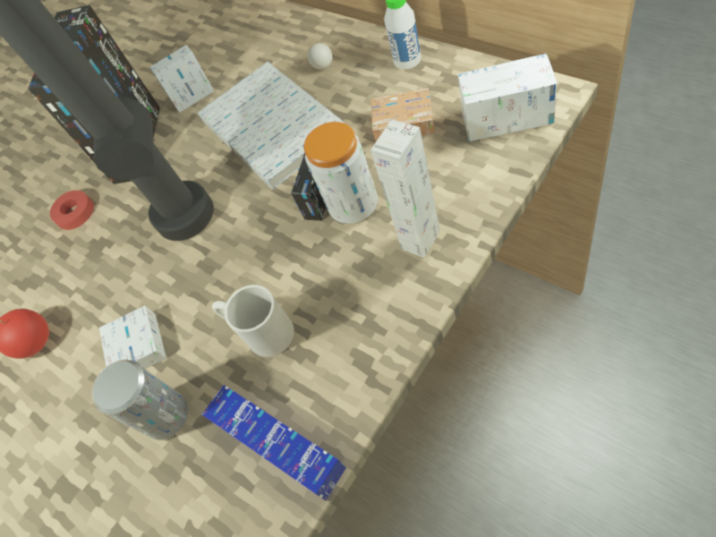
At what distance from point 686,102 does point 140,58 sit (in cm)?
154.2

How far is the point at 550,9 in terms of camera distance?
0.954m

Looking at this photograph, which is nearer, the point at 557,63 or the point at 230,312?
the point at 230,312

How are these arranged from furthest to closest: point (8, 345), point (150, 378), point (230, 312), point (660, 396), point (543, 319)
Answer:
1. point (543, 319)
2. point (660, 396)
3. point (8, 345)
4. point (230, 312)
5. point (150, 378)

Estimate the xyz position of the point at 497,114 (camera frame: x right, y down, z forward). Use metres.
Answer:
(0.201, -0.223, 0.895)

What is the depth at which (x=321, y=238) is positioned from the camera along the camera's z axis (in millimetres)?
910

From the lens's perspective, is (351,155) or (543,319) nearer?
(351,155)

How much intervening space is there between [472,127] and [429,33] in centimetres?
33.2

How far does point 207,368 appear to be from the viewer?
844mm

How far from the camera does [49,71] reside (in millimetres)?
699

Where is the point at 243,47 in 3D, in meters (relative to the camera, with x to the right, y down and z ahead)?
(-0.217, -0.419, 1.176)

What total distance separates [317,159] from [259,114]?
0.970 feet

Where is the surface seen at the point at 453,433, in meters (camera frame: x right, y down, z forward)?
(0.233, 0.403, 1.511)

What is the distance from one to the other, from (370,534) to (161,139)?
987 millimetres

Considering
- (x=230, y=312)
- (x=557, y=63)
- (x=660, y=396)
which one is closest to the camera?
(x=230, y=312)

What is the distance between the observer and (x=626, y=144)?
1819 mm

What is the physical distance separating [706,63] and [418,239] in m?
1.583

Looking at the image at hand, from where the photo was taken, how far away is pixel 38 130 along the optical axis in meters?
1.190

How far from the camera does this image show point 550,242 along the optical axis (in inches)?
58.63

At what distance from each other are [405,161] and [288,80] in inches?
18.15

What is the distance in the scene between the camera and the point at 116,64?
101.1 cm

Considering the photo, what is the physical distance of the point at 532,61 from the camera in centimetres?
88.4
